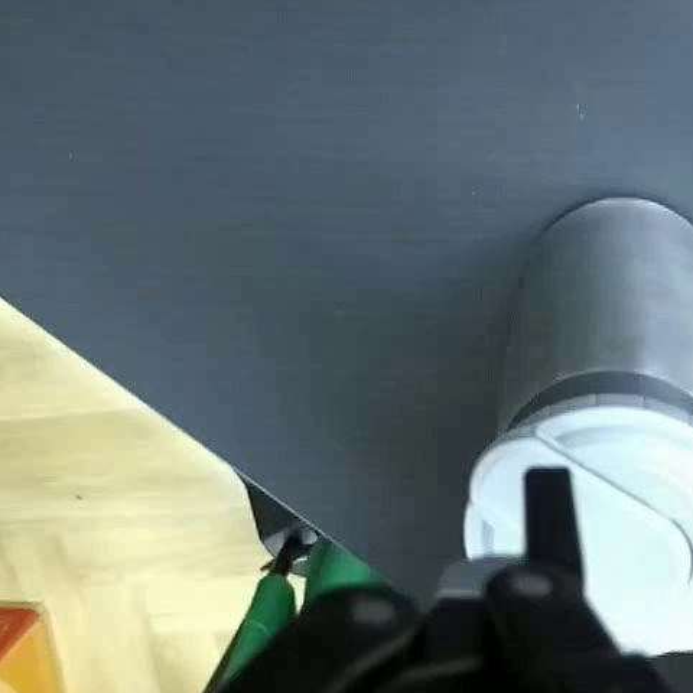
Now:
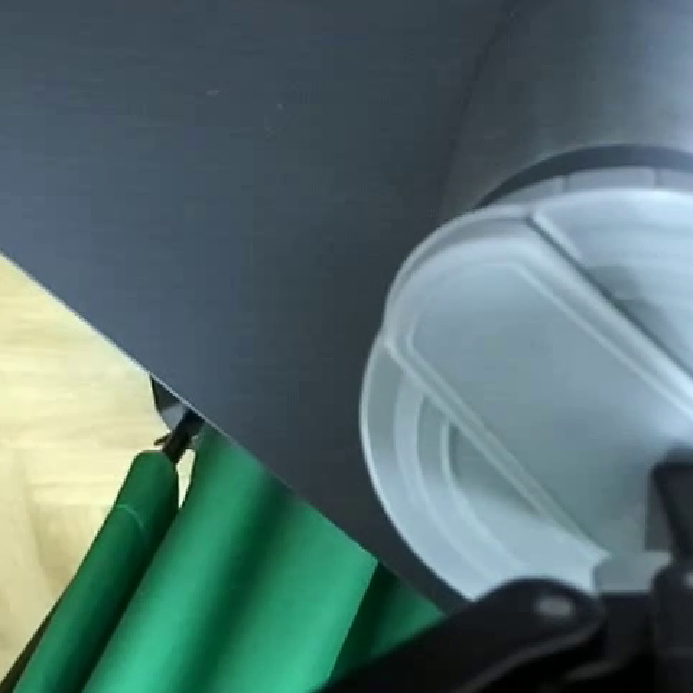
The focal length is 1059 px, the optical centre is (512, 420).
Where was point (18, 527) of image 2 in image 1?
[138, 655]
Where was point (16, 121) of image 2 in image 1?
[199, 341]
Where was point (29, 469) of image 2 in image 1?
[147, 602]
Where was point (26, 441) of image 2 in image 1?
[144, 576]
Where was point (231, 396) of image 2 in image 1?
[356, 525]
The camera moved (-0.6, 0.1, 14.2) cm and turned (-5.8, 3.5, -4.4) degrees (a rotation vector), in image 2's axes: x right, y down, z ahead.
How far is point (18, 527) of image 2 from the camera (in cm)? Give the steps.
Match in image 1: (138, 655)
Lens distortion: small
With the camera's turn undone = (138, 655) rotated by (5.8, -3.5, 4.4) degrees = (57, 517)
Disparity in x = 57 - 18 = 39 px
Pixels from centre = 57 - 512 = -455 px
Depth = (focal length * move right - pixels from centre * move ahead) / disparity = (1059 * (-0.6) - (-455) * 14.2) / 39 = (-635.4 - (-6461)) / 39 = 5825.6 / 39 = 149.4 cm
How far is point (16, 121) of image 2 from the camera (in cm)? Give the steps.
Match in image 1: (199, 341)
Lens distortion: small
With the camera's turn undone = (199, 341) rotated by (5.8, -3.5, 4.4) degrees = (134, 202)
Disparity in x = 134 - 16 = 118 px
Pixels from centre = 134 - 512 = -378 px
Depth = (focal length * move right - pixels from centre * move ahead) / disparity = (1059 * (-0.6) - (-378) * 14.2) / 118 = (-635.4 - (-5367.6)) / 118 = 4732.2 / 118 = 40.1 cm
